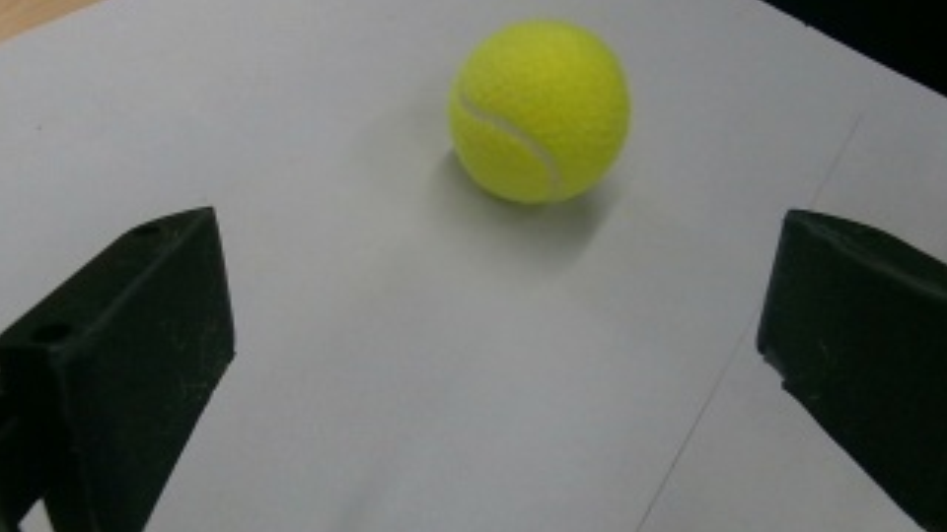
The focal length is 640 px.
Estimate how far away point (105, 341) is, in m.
0.07
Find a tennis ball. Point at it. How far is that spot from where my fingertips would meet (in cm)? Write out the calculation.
Where the fingertips would meet: pixel (483, 270), depth ≈ 10.8 cm
Tennis ball: pixel (540, 96), depth ≈ 21.2 cm
Forward = object depth - fingertip depth = 21.2 - 10.8 = 10.4 cm
Right of the fingertips ≈ 2.3 cm
Down from the fingertips ≈ -6.2 cm
Total distance = √(forward² + right² + down²) = √(10.4² + 2.3² + (-6.2)²) = 12.3 cm
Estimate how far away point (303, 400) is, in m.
0.20
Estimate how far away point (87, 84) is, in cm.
25.3
